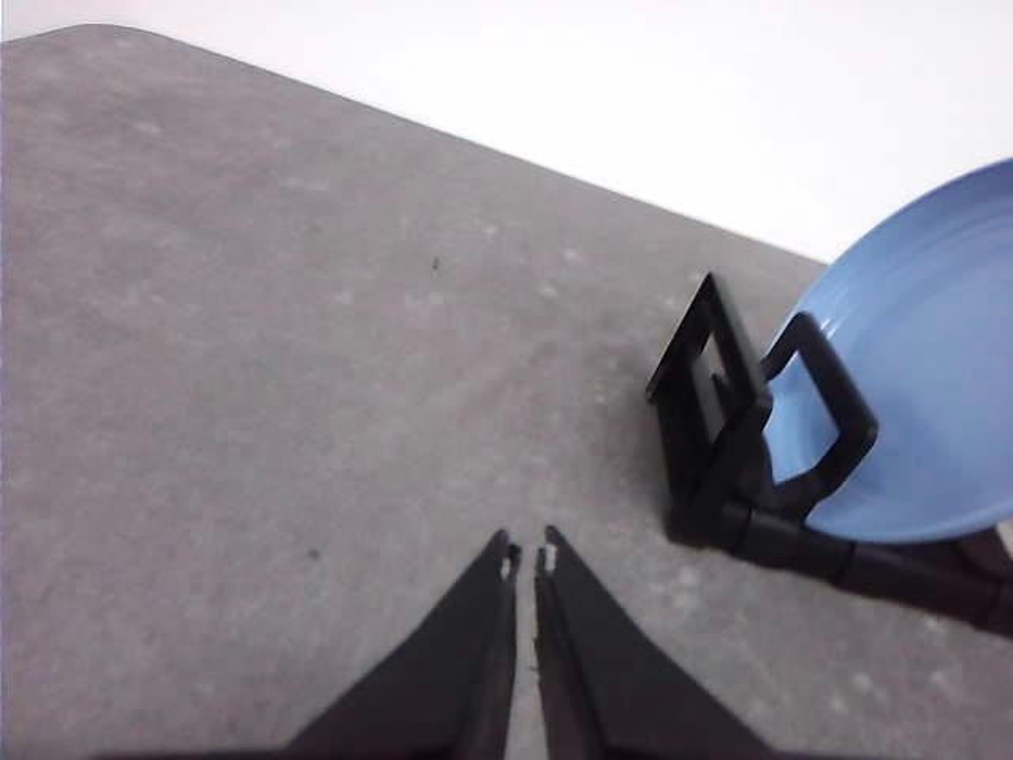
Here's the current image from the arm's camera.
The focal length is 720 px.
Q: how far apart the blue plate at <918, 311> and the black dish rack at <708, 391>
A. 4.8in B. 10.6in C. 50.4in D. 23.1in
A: A. 4.8in
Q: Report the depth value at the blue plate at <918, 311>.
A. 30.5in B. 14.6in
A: B. 14.6in
